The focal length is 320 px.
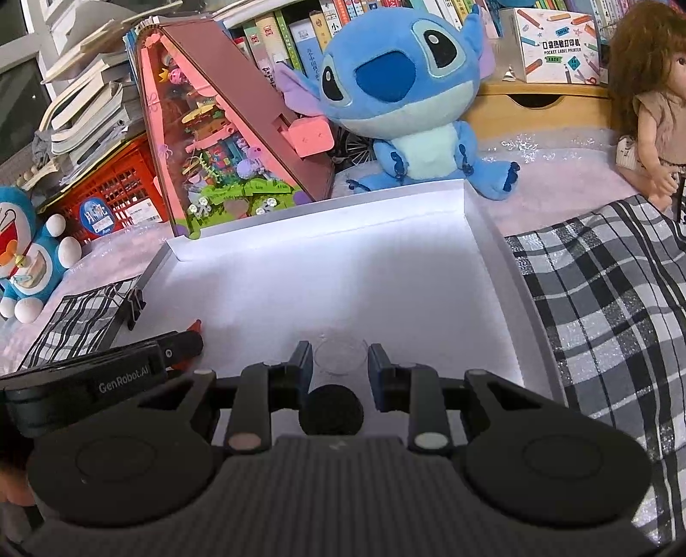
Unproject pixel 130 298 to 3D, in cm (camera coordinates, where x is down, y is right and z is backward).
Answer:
(2.3, -18.6, -24.0)

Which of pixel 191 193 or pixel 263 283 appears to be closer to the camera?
pixel 263 283

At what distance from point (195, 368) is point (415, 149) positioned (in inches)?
9.76

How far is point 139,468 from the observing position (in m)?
0.041

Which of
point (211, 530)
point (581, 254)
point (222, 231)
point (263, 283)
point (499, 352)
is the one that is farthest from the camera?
point (222, 231)

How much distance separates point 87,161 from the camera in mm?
340

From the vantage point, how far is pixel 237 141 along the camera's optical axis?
276mm

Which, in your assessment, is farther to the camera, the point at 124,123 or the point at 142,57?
the point at 124,123

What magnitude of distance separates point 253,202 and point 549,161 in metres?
0.322

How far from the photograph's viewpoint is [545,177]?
26.2 cm

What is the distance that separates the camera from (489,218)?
0.193 metres

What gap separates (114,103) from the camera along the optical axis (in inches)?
11.61

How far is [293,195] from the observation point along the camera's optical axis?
0.983 ft

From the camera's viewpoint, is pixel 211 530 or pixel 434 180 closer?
pixel 211 530

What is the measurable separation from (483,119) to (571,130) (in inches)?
4.65

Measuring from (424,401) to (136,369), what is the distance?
4.60 inches

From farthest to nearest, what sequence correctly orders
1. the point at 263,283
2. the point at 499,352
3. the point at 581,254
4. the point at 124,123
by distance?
the point at 124,123, the point at 263,283, the point at 581,254, the point at 499,352

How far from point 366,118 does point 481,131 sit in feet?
0.532

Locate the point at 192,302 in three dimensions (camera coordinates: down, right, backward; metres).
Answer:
(0.025, -0.127, -0.256)

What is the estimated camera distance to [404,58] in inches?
7.56

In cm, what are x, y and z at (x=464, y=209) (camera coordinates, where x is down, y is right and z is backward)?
(-5.2, 10.2, -24.4)

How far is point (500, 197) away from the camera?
0.830 feet

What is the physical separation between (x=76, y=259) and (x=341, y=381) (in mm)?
542
